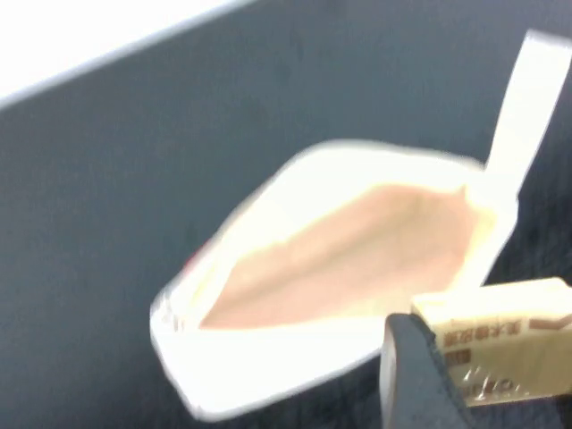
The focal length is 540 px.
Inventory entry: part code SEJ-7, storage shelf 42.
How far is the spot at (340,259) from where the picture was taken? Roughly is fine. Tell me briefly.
Maybe 363 millimeters.
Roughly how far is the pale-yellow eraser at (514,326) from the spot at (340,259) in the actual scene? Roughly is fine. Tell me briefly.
Around 251 millimeters.
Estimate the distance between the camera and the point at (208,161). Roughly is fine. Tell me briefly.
About 382 millimeters from the camera.
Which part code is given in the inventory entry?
The part code is SEJ-7.
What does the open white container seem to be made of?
It seems to be made of soft fabric or a similar flexible material.
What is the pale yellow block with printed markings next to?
It is next to the dark gripper finger at the bottom of the picture.
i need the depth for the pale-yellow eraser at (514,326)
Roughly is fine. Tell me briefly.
It's roughly 113 millimeters from the lens.
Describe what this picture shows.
A blurry close-up shows an open white pouch-like container with a strap or tab on a dark surface, with a pale yellow block with printed markings at the lower right beside a dark gripper finger.
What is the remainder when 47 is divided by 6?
The remainder is 5.
